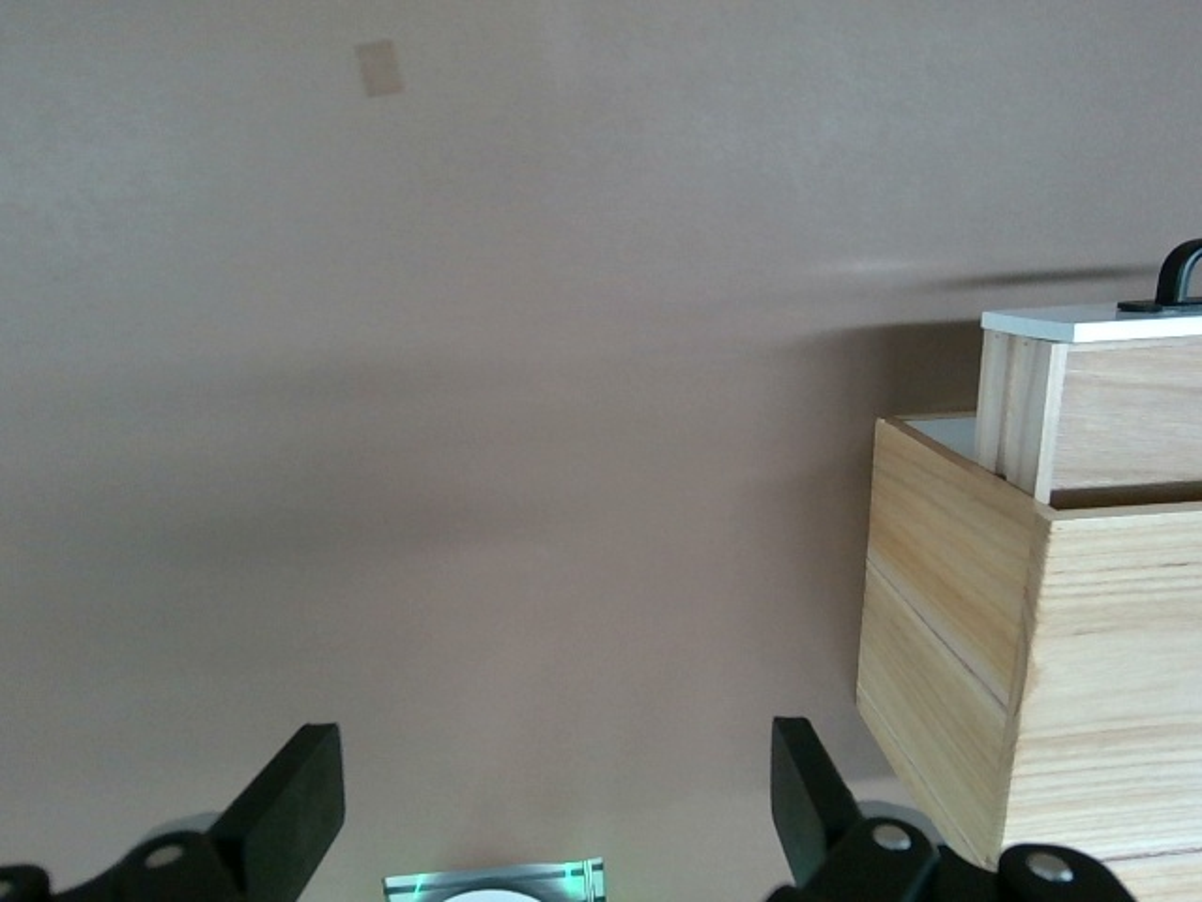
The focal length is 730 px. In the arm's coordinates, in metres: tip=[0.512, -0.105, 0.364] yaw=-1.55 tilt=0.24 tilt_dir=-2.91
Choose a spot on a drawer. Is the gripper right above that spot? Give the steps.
Drawer: at (1107, 404)
Spot straight below the gripper: (563, 381)
Gap right in the image ~ 0.312 m
Gap up in the image ~ 0.003 m
Image right, in the arm's axes = (cos(yaw), sin(yaw)) = (cos(-1.55), sin(-1.55)) = (0.021, -1.000)
Image up, in the arm's axes = (-sin(yaw), cos(yaw)) = (1.000, 0.021)
Move = gap right * image right + gap up * image up = 0.312 * (0.021, -1.000) + 0.003 * (1.000, 0.021) = (0.010, -0.312) m
Target = tip + move = (0.512, -0.105) + (0.010, -0.312) = (0.522, -0.417) m
Length of the move = sqrt(0.010**2 + (-0.312)**2) = 0.312 m
Lined up (within 0.02 m)? 0.312 >= 0.02, so no
